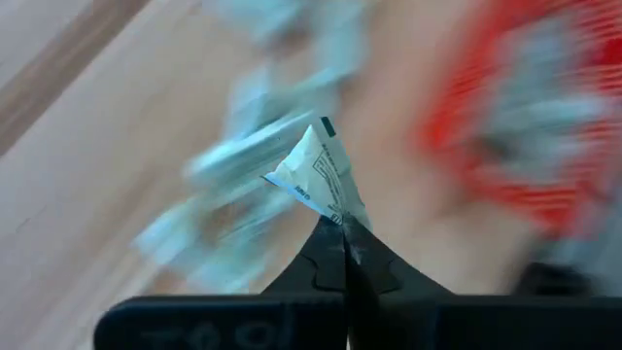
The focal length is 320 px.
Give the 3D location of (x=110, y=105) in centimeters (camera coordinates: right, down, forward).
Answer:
(-10.0, -3.6, 15.4)

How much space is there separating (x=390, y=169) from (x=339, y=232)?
129 millimetres

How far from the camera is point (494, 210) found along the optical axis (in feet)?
0.80

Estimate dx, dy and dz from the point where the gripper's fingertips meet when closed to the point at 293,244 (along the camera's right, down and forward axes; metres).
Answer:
(-0.022, 0.021, 0.082)

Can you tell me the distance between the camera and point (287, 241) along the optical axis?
0.19m

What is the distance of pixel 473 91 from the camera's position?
0.20 meters

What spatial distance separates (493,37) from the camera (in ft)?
0.68

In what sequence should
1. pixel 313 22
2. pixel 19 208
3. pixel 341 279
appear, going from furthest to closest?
pixel 313 22 → pixel 19 208 → pixel 341 279

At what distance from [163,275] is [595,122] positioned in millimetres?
286

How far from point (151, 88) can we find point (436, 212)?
197 mm

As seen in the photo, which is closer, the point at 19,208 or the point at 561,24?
the point at 19,208

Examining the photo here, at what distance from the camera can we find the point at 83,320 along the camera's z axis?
6.23 inches

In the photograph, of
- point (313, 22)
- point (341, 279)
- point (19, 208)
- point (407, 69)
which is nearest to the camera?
point (341, 279)

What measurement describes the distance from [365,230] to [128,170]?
129 mm

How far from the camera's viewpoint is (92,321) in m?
0.16

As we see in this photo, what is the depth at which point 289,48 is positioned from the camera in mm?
181

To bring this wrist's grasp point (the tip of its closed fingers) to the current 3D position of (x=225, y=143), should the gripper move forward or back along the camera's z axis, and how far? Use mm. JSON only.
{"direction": "forward", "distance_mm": 63}

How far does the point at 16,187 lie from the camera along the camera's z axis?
0.14m

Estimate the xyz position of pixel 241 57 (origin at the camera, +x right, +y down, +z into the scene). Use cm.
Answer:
(-3.9, -6.6, 17.3)

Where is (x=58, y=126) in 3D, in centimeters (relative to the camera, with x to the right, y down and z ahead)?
(-12.1, -2.4, 14.8)

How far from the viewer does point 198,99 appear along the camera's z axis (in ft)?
0.55

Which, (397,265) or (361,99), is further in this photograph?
(361,99)

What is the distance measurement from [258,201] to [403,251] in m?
0.11

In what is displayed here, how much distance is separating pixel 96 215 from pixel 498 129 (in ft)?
0.76

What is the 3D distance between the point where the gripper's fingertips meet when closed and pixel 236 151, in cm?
8.4

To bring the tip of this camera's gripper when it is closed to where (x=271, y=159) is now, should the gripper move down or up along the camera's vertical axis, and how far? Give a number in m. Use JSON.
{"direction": "up", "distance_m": 0.029}
